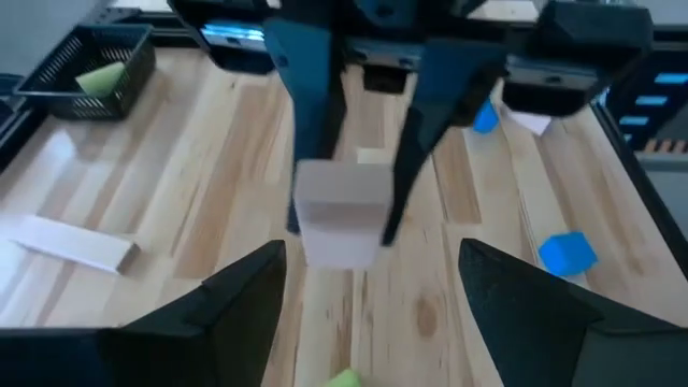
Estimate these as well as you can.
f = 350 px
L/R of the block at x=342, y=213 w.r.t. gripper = left
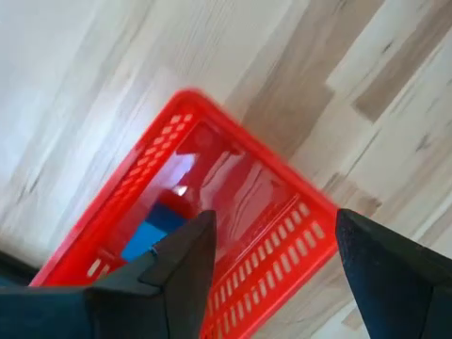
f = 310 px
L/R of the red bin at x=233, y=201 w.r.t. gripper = left
